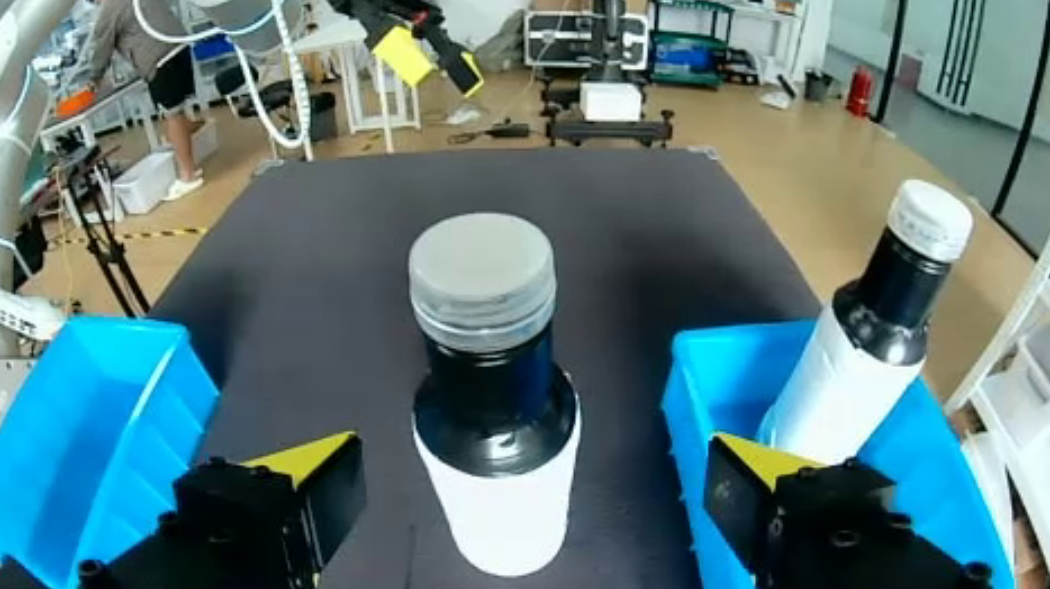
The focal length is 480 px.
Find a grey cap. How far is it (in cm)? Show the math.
Pixel: (480, 268)
Edge pixels: (410, 283), (554, 283)
Size in the image = 554 - 410 = 144 px
True size ≈ 3.8 cm
Depth = focal length * true size / size in the image = 480 * 3.8 / 144 = 12.7 cm
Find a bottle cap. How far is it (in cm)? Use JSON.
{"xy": [929, 221], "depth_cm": 15.1}
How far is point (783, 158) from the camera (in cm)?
259.1
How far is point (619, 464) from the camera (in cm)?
28.6
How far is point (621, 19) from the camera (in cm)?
217.9
